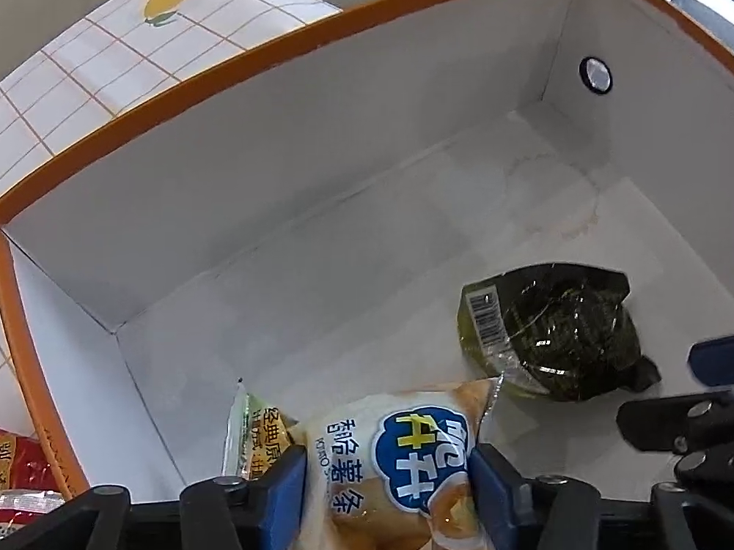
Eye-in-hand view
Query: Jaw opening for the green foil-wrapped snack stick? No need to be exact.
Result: roughly 8 cm
